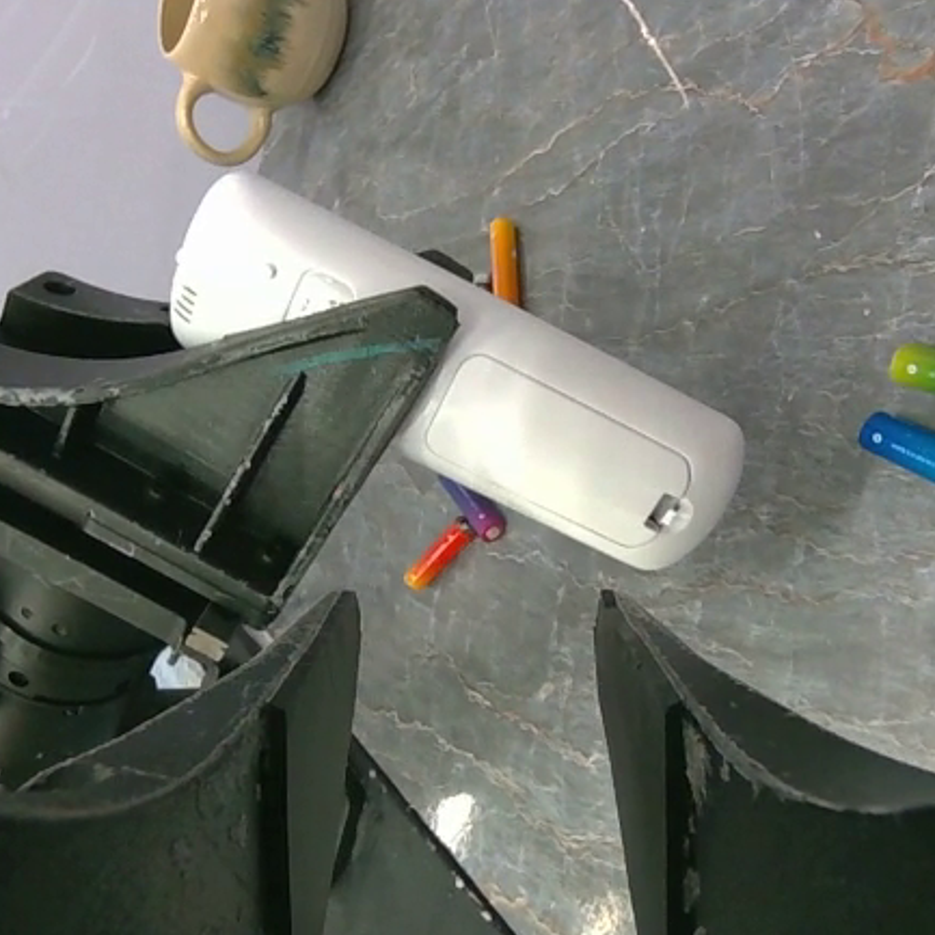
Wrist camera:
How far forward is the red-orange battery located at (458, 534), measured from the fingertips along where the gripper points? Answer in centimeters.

12.8 centimeters more.

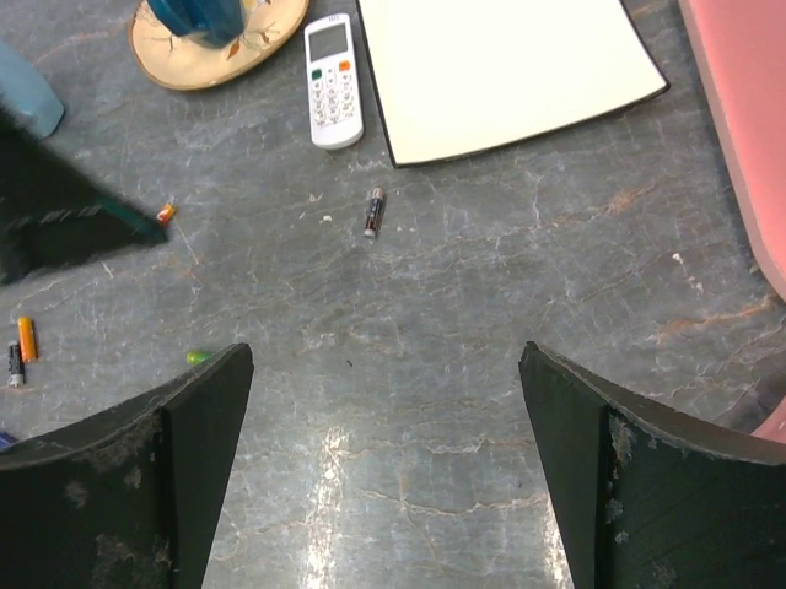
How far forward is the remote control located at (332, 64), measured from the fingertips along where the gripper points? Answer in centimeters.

35.3 centimeters more.

